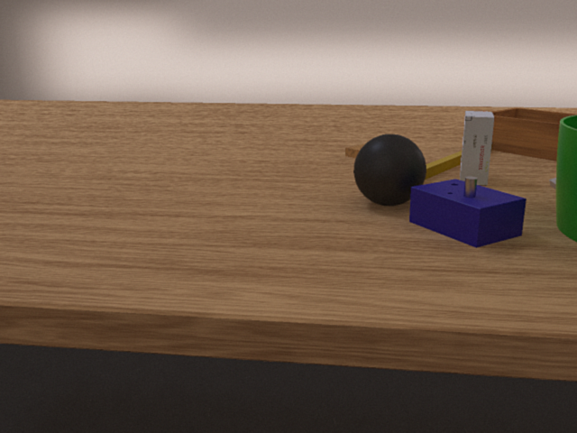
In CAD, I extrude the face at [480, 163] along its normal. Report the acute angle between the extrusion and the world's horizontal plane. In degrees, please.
~0°.
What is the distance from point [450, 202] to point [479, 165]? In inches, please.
~7.0 inches.
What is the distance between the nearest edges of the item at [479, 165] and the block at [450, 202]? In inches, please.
~4.2 inches.
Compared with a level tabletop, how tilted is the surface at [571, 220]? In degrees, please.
~83°.
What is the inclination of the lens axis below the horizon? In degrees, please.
~18°.
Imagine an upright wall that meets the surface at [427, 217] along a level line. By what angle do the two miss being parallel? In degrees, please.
~0°.
